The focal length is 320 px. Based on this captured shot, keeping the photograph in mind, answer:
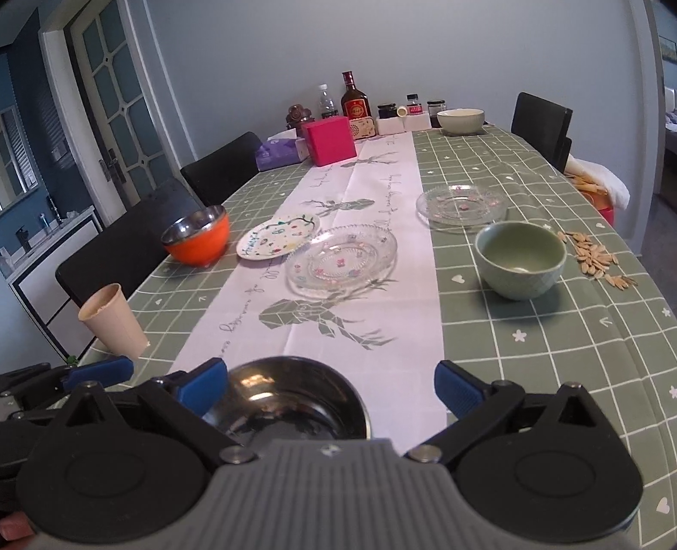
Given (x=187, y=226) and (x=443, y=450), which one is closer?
(x=443, y=450)

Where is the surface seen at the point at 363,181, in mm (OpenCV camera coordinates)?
(52, -196, 655)

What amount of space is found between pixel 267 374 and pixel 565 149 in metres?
0.726

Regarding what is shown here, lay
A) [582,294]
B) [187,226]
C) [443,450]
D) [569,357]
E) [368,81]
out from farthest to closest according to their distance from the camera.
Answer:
1. [368,81]
2. [187,226]
3. [582,294]
4. [569,357]
5. [443,450]

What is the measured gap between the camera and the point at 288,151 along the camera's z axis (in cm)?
91.4

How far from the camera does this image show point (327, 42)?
926 millimetres

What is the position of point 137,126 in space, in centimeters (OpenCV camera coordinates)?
(-109.8, -83.0, 137.7)

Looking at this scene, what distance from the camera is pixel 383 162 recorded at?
2.412ft

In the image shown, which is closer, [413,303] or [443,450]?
[443,450]

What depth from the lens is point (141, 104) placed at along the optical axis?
1.281 meters

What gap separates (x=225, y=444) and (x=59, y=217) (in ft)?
8.380

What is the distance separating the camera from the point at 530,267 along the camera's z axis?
1.008 feet

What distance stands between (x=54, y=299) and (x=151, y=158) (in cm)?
96.9

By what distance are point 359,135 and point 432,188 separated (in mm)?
582

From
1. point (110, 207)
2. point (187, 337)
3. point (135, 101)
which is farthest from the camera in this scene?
point (110, 207)

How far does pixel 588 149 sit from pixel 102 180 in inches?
100.09

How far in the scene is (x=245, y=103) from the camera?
1.113 m

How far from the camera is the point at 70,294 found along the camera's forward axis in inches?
15.50

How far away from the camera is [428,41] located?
2.837 feet

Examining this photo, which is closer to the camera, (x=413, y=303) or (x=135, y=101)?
(x=413, y=303)

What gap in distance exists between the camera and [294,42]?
0.939 meters

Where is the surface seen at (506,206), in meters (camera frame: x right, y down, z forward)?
(0.254, -0.105, 0.433)
